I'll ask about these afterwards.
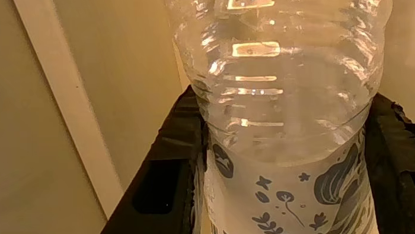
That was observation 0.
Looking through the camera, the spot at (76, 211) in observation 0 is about 135 millimetres away.
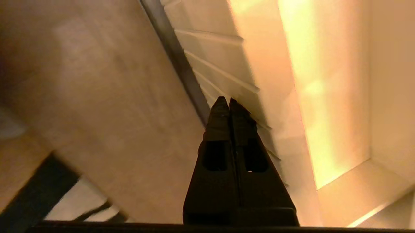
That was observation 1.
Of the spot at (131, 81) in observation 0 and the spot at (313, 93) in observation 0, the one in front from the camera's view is the spot at (313, 93) in observation 0.
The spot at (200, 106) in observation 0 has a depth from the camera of 109 millimetres.
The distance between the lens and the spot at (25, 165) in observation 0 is 113 millimetres.
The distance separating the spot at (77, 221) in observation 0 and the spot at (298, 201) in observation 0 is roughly 77 millimetres.
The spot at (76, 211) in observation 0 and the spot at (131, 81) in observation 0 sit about 48 millimetres from each other.
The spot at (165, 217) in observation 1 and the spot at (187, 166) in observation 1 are 180 millimetres apart.
